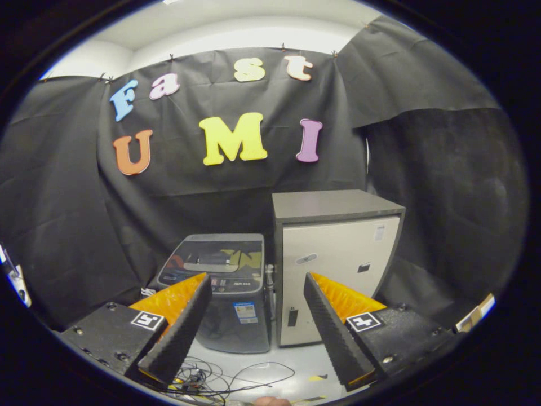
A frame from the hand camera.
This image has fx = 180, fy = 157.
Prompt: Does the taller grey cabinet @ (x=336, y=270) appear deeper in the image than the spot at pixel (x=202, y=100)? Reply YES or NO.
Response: NO

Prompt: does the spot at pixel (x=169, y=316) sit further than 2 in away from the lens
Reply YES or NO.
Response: YES

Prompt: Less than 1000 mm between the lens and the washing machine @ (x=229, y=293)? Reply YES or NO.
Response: YES

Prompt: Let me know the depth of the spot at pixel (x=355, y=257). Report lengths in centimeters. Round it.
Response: Close to 46 cm.

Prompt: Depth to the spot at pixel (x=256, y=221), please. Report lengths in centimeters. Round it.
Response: 108 cm.

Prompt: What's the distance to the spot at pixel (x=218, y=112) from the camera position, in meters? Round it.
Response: Roughly 0.88 m.

